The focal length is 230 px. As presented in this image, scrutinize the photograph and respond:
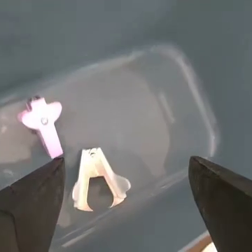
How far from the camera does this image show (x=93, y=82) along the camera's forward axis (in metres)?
0.23

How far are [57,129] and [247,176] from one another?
184mm

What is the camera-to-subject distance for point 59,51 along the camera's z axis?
17.9 centimetres

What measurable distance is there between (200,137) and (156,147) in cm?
5.7

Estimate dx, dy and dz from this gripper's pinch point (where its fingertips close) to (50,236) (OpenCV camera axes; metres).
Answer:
(-0.030, 0.022, -0.027)

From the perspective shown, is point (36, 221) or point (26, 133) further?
point (26, 133)

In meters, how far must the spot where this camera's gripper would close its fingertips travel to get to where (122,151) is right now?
0.12

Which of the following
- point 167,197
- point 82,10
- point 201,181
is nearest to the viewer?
point 201,181

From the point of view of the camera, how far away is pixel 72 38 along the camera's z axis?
0.17 m

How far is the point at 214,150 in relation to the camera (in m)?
0.26

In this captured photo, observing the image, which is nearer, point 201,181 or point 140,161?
point 201,181

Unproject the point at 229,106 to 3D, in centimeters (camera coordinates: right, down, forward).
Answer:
(10.8, -2.0, 24.7)

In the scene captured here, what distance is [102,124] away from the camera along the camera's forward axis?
0.23m

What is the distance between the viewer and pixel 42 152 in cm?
20.2

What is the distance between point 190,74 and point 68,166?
16.8 cm

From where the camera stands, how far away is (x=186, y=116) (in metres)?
0.26

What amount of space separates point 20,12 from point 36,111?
7.4 cm

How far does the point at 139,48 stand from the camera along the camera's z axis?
24.6 cm

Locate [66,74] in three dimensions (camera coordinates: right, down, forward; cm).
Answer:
(-5.8, -5.0, 21.7)

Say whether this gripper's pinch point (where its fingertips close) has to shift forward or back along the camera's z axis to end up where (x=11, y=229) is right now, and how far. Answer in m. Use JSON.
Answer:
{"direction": "back", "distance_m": 0.055}

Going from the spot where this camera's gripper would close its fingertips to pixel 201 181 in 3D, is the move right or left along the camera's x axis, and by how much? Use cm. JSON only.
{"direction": "right", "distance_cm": 3.0}

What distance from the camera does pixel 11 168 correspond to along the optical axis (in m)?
0.19

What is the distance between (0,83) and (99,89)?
0.09 m

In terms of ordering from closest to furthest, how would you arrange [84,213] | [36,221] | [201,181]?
[36,221] → [201,181] → [84,213]

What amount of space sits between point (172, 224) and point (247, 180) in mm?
119

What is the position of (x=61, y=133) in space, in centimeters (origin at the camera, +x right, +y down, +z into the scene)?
(-6.1, 0.7, 21.0)

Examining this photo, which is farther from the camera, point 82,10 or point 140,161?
point 140,161
